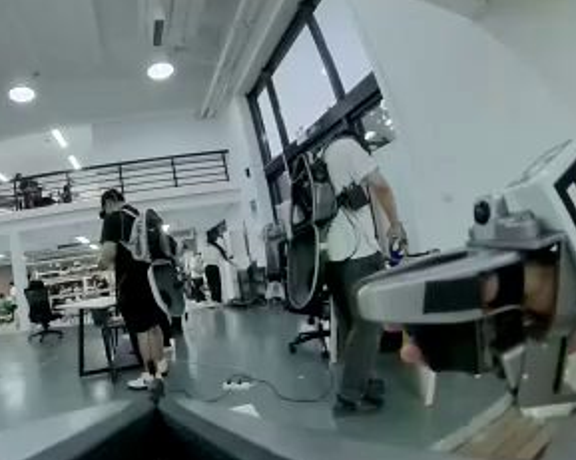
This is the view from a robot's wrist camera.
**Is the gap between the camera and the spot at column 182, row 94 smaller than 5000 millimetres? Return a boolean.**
False

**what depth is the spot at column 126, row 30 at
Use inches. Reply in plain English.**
The spot at column 126, row 30 appears at a camera distance of 191.5 inches.

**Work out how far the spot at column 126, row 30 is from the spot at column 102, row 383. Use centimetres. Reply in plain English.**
The spot at column 102, row 383 lies at a distance from the spot at column 126, row 30 of about 632.4 centimetres.

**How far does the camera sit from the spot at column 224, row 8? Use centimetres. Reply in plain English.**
Measured from the camera, the spot at column 224, row 8 is 517.0 centimetres away.

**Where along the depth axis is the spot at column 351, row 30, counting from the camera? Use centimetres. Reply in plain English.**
The camera sees the spot at column 351, row 30 at a depth of 388.6 centimetres.

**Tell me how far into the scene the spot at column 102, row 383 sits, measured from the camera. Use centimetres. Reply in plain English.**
Looking through the camera, the spot at column 102, row 383 is about 222.9 centimetres away.

